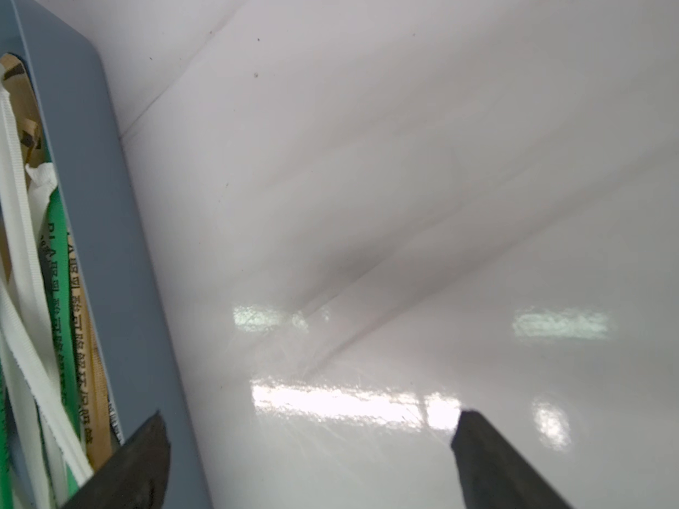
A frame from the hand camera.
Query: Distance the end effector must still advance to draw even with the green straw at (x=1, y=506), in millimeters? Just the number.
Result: 24
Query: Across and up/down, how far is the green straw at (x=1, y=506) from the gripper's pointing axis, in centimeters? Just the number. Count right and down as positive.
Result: -13, 7
